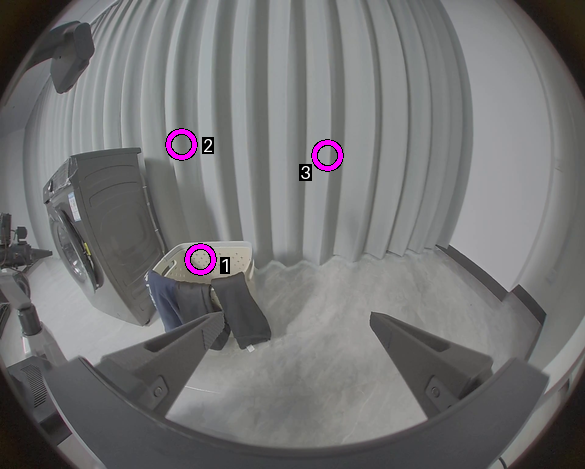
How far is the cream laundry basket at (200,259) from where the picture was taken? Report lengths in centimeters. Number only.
68.4
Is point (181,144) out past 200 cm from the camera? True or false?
False.
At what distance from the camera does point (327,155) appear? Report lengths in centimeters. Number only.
76.1
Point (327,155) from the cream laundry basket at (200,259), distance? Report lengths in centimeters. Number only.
81.1
